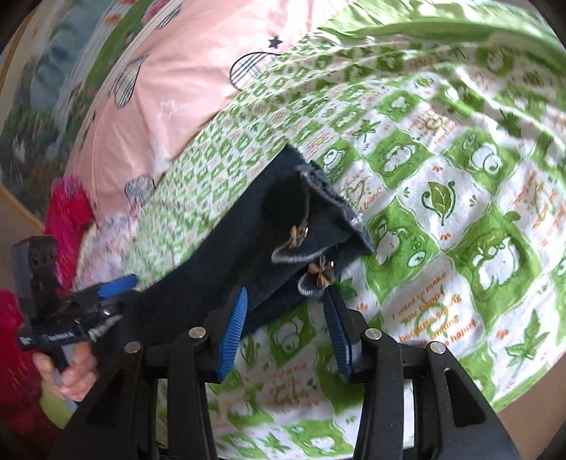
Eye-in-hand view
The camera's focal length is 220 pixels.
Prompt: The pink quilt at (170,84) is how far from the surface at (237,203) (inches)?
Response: 22.4

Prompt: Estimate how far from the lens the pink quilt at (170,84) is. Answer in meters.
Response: 0.481

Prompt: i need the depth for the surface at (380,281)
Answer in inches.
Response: 3.9

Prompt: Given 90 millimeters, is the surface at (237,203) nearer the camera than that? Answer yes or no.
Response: No.

